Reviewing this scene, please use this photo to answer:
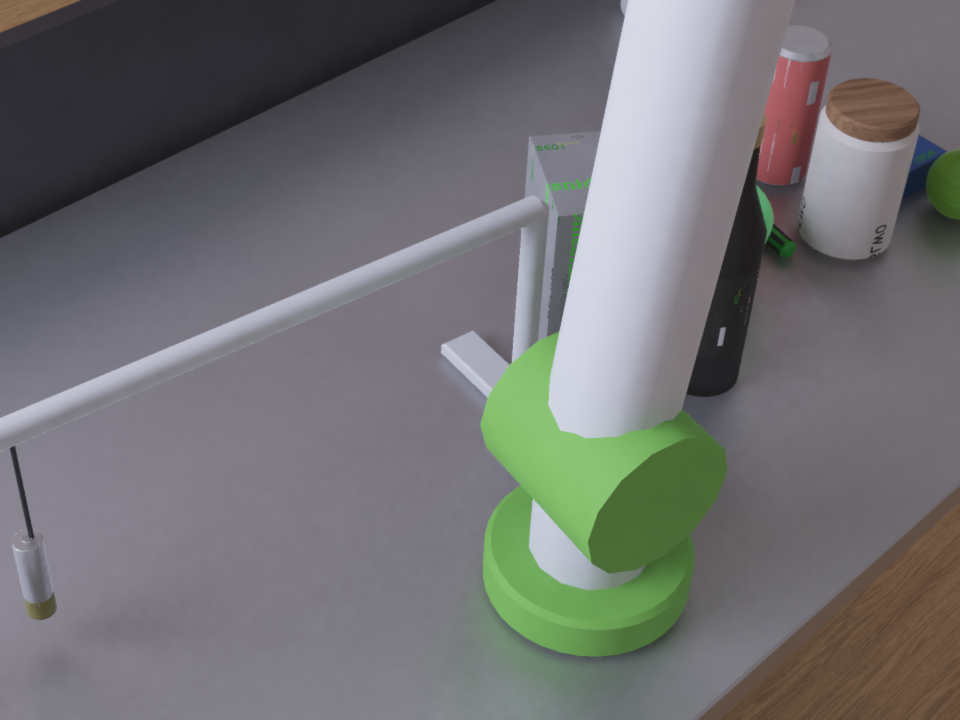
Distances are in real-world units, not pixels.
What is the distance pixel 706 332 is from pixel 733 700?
27.5cm

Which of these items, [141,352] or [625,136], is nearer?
[625,136]

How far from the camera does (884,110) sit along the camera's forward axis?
4.261 ft

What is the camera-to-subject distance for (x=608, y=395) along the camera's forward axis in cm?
95.1

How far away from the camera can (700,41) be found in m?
0.807

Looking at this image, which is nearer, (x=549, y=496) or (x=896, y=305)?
(x=549, y=496)

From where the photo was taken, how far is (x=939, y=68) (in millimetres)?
1597

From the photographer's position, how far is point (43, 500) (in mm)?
1141

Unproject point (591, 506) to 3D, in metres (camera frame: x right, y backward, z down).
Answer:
(0.065, -0.962, 0.085)

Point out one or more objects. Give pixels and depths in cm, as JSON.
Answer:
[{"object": "battery", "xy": [34, 574], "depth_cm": 99.8}, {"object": "jar", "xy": [858, 168], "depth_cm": 130.5}]

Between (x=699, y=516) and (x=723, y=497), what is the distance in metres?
0.145

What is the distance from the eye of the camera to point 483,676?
3.434 ft

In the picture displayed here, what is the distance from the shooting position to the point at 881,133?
1284 millimetres

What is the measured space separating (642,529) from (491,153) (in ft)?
1.811

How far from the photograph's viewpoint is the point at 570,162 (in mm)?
1186

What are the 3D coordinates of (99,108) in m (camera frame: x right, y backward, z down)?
(-0.310, -1.353, -0.205)

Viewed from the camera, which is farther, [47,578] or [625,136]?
[47,578]

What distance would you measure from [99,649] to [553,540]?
0.295 m
